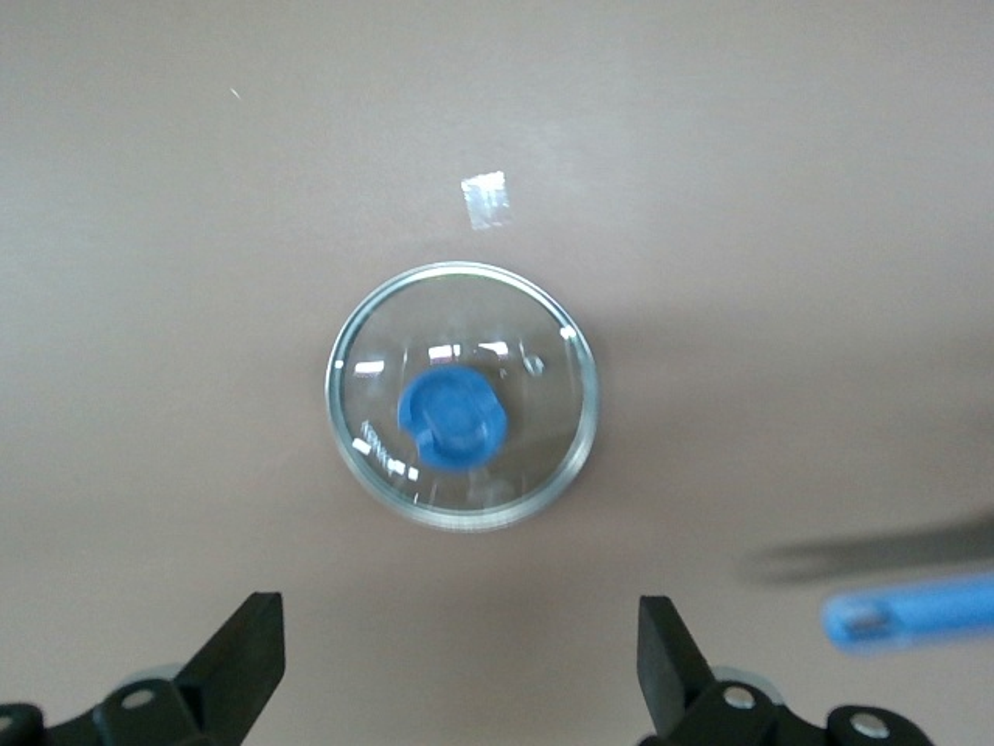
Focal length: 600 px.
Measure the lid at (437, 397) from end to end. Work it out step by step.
Actual span: about 17.0 cm
Endpoints: (328, 397), (597, 397)
Span in the image = 597 - 328 = 269 px
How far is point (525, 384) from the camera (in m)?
0.377
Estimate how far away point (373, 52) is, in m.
0.340
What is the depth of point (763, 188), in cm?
34.8
